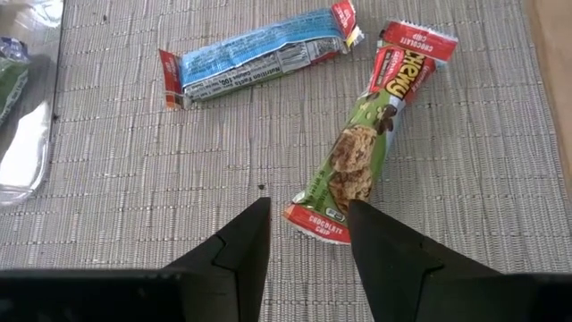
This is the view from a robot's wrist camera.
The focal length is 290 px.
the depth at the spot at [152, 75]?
216 mm
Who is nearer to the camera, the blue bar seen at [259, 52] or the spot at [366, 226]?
The spot at [366, 226]
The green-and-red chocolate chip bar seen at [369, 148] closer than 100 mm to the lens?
No
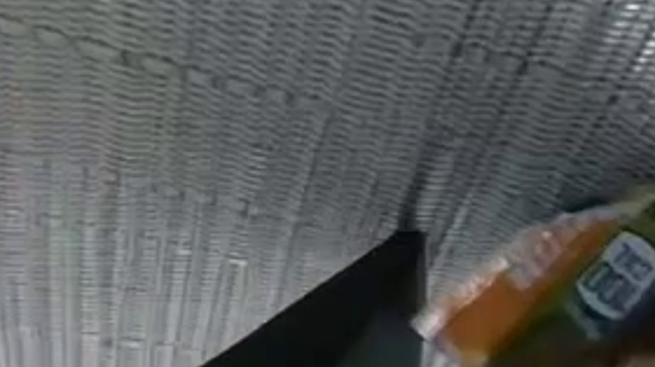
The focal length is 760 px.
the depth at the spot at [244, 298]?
124 mm
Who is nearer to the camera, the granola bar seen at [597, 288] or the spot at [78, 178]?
The granola bar seen at [597, 288]
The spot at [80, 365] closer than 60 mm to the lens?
No
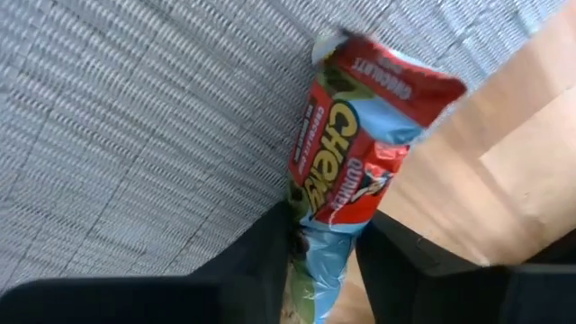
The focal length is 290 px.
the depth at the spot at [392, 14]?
95 mm
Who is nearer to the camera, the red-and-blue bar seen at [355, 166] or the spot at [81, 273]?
The red-and-blue bar seen at [355, 166]
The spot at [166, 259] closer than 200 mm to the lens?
Yes
